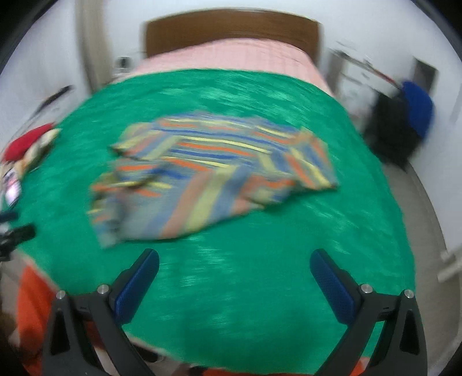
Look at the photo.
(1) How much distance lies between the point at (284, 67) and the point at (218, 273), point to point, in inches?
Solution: 50.9 in
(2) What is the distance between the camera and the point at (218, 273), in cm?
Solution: 21.5 cm
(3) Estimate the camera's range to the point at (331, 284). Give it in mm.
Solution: 78 mm
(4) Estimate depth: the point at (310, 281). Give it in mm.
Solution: 207 mm
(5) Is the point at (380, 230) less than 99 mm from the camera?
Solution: no
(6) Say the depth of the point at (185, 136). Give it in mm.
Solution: 385 mm
